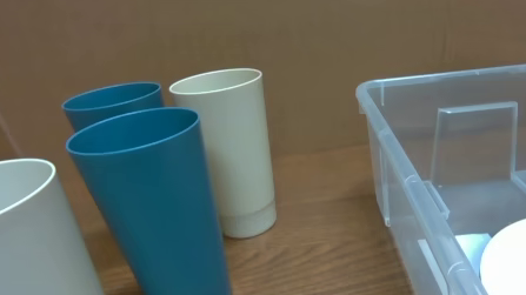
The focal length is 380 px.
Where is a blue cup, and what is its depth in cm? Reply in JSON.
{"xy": [137, 153], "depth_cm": 23.1}
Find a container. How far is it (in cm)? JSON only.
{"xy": [494, 155], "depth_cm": 46.4}
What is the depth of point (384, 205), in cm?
40.3
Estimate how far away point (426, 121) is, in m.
0.441
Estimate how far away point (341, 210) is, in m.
0.457
